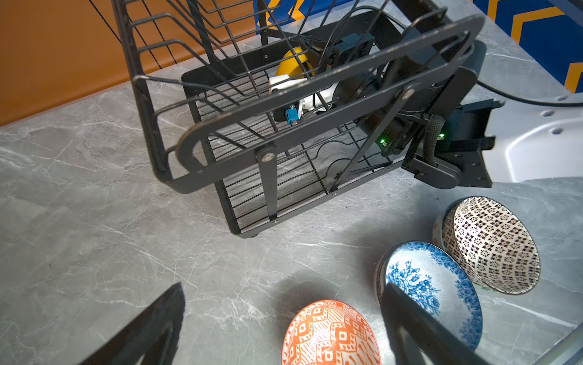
[request] Horizontal position check: is the dish rack seen at <294, 172> right or left of the blue-and-white floral ceramic bowl seen at <422, 269> in the image?
[reply] Left.
[request] For the dish rack seen at <294, 172> to reach the blue-and-white floral ceramic bowl seen at <422, 269>, which vertical direction in the image does it need to move?
[reply] Down.
[request] Would the fingertips end up beyond the dish rack seen at <294, 172> if the gripper moved forward exactly 46 centimeters? True or false?
[reply] True.
